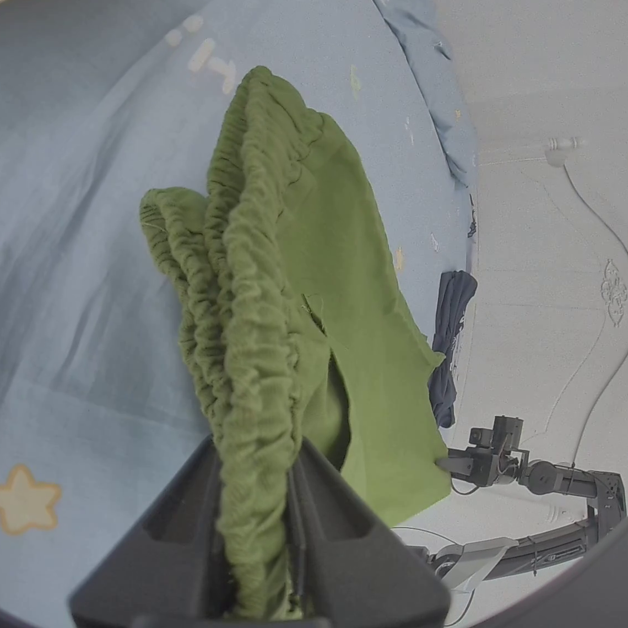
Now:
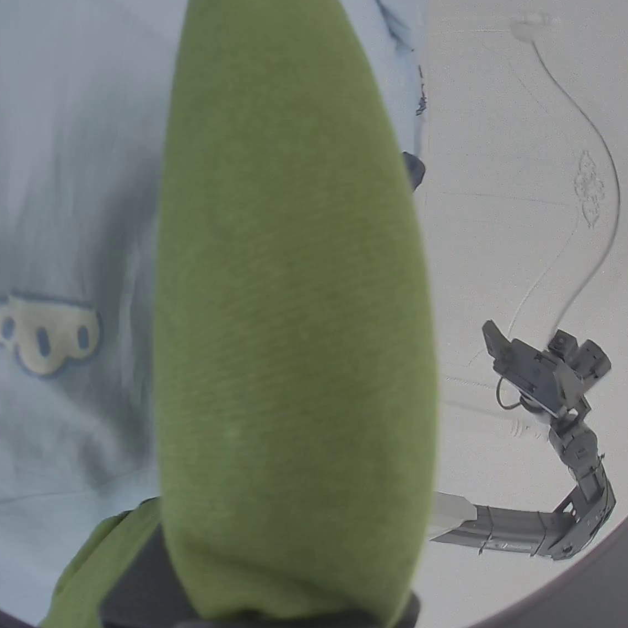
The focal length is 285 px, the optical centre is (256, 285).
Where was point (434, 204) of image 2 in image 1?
[483, 316]
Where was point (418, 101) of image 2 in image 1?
[469, 225]
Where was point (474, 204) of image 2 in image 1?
[516, 314]
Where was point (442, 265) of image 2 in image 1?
[489, 367]
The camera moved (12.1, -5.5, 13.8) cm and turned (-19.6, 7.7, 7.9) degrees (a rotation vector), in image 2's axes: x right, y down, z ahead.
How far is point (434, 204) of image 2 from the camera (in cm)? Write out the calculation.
In image 1: (483, 316)
Lens distortion: too large to triangulate
Depth ≈ 76.1 cm
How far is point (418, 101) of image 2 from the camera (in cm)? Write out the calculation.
In image 1: (469, 225)
Lens distortion: too large to triangulate
Depth ≈ 73.5 cm
